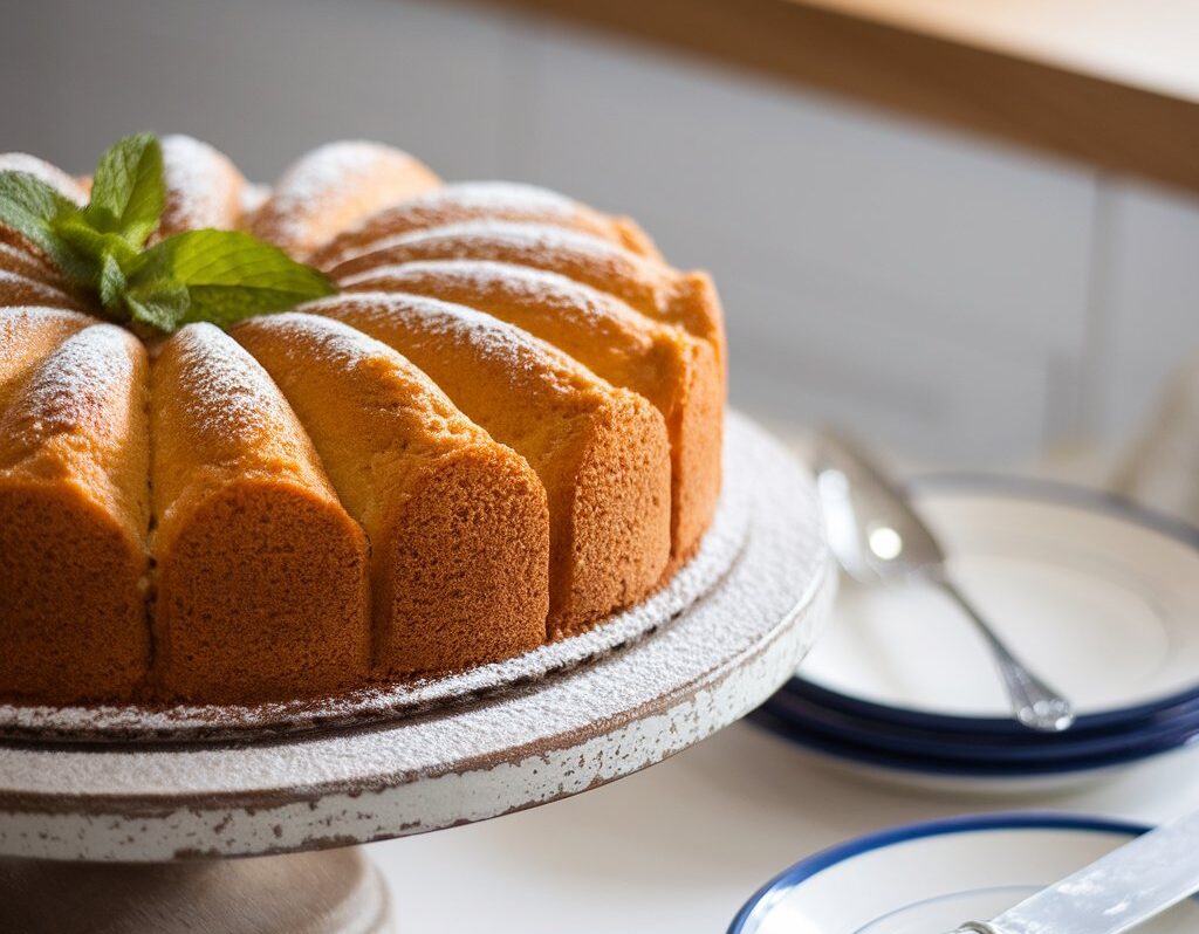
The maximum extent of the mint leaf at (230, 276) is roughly 5 cm.
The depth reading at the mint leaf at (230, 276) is 61 cm.
